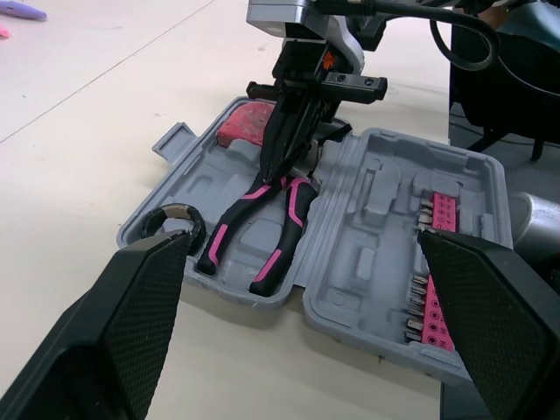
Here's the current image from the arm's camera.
Query: Compute the depth of the red tape measure at (248, 122) in camera coordinates. (in mm) Roughly is fine. Answer in a sentence.
Result: It's roughly 306 millimeters from the lens.
Query: How far into the scene is point (303, 402), counting from the camera, in mm? Roughly is fine. Tell me briefly.
Result: Depth: 178 millimeters.
Query: So how far away from us is point (329, 27) in this picture, in mm? Roughly is fine. Tell me briefly.
Result: Looks like 220 millimeters.
Query: What depth would a depth sensor at the camera report for point (338, 75), in mm? Roughly is fine. Answer in a sentence.
Result: The depth is 231 millimeters.
Query: Order point (137, 370) and point (476, 169) by distance to the camera: which is closest? Tell me briefly.
Result: Looks like point (137, 370).
Query: Guess how far point (393, 150) is from the lens. (in mm) Roughly is fine. Tell me briefly.
Result: 302 millimeters, roughly.
Query: what depth is point (283, 31) at
(in mm) Roughly is fine. Tell me briefly.
Result: Around 211 millimeters.
